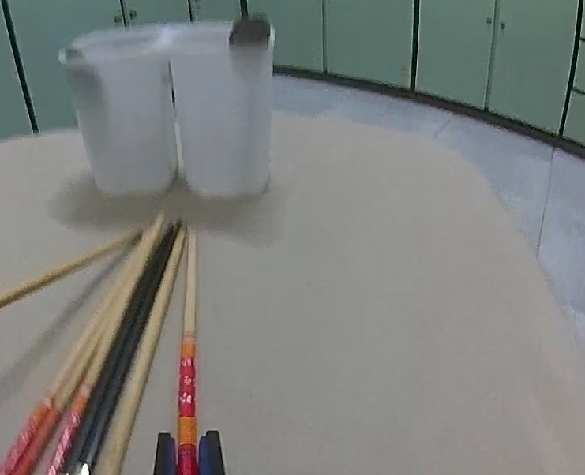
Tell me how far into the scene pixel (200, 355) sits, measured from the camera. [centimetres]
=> As far as I can tell, pixel (200, 355) is 23.5cm from the camera.
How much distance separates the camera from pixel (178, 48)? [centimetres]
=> The estimated depth of pixel (178, 48) from the camera is 29.8cm.
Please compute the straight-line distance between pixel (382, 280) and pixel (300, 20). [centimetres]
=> From pixel (382, 280) to pixel (300, 20) it is 233.7cm.
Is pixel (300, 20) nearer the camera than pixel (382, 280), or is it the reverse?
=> For pixel (300, 20) versus pixel (382, 280), closer to the camera is pixel (382, 280).
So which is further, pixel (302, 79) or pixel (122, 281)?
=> As for pixel (302, 79) and pixel (122, 281), the farther away is pixel (302, 79).
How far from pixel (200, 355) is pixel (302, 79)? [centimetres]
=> A string stretched from pixel (302, 79) to pixel (200, 355) would measure 240.4cm.
